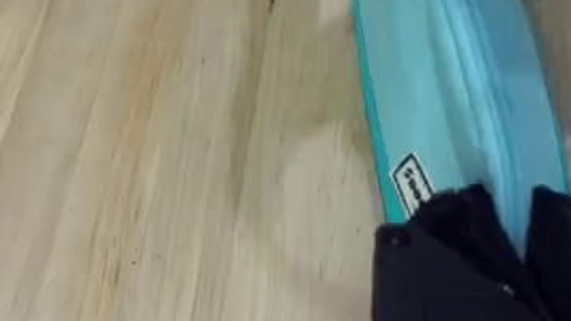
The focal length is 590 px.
Depth of the spot at pixel (144, 166) from the viewer?
(A) 0.315 m (B) 0.146 m
(A) 0.315 m

Please tell me the depth of the spot at pixel (118, 0) as seen from the camera.
(A) 0.096 m (B) 0.188 m (C) 0.366 m (D) 0.049 m
(C) 0.366 m

Camera-to-spot at pixel (152, 233) range?
(A) 0.151 m (B) 0.299 m (C) 0.107 m (D) 0.212 m
(B) 0.299 m

Would the spot at pixel (45, 55) be farther from the viewpoint than the spot at pixel (478, 121)?
(A) No (B) Yes
(B) Yes

Compute the depth of the spot at pixel (260, 199) in camera coordinates.
(A) 0.139 m (B) 0.095 m (C) 0.294 m (D) 0.202 m
(C) 0.294 m

Please report the distance between the lens and the spot at pixel (463, 168).
(A) 0.288 m (B) 0.189 m
(B) 0.189 m

